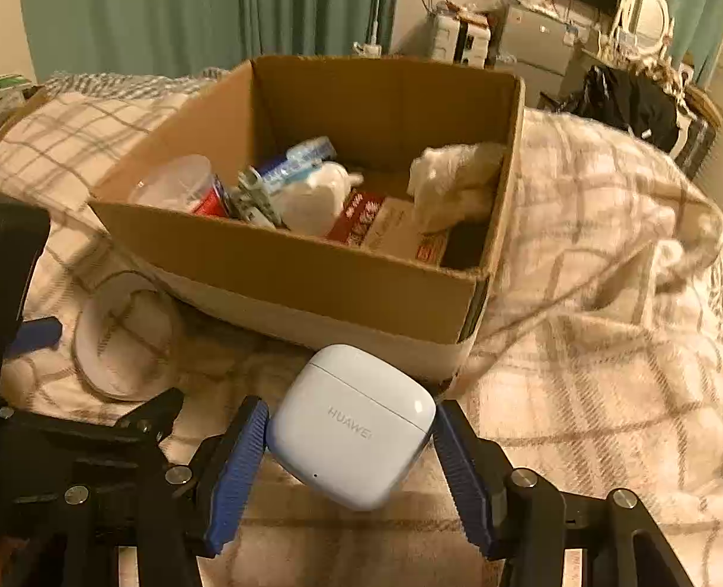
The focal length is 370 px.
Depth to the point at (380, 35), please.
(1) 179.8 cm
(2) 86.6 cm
1
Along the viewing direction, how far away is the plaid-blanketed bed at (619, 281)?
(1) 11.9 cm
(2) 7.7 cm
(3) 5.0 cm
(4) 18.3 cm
4
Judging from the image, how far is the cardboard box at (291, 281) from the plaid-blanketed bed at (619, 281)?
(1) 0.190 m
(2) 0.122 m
1
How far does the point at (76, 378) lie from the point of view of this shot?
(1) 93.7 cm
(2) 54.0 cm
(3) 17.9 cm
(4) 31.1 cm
3
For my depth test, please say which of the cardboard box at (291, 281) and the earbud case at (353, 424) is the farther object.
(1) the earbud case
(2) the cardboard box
2
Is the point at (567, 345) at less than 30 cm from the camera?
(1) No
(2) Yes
2
